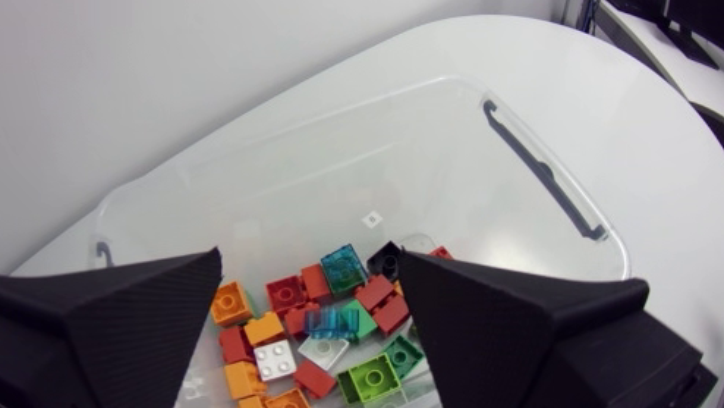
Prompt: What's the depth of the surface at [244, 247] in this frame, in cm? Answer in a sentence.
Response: The surface at [244, 247] appears at a camera distance of 23.9 centimetres.

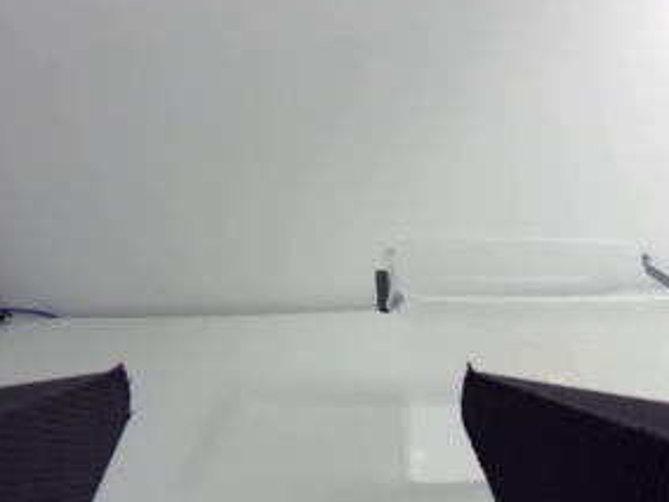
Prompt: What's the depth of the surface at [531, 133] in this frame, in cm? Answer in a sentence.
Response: The surface at [531, 133] appears at a camera distance of 81.1 centimetres.

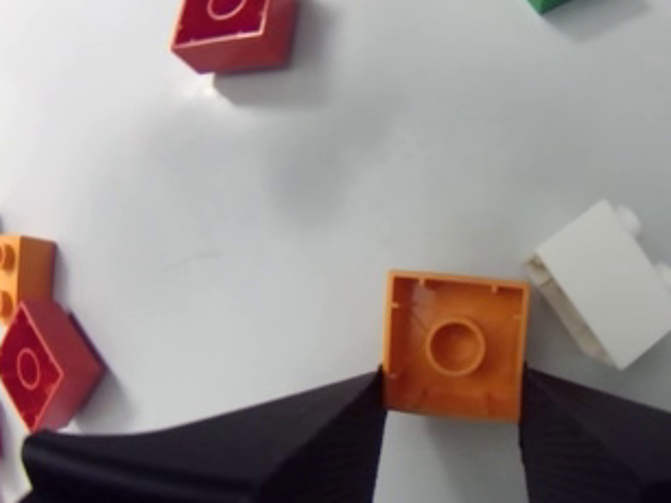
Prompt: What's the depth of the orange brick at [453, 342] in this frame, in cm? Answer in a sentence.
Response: The orange brick at [453, 342] appears at a camera distance of 11.1 centimetres.

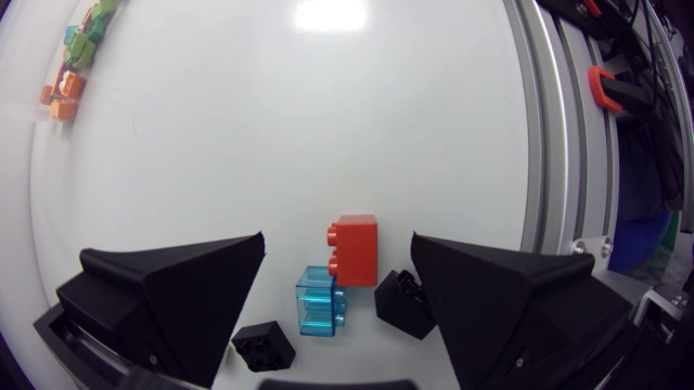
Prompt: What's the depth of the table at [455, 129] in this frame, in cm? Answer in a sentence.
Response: The table at [455, 129] appears at a camera distance of 13.7 centimetres.

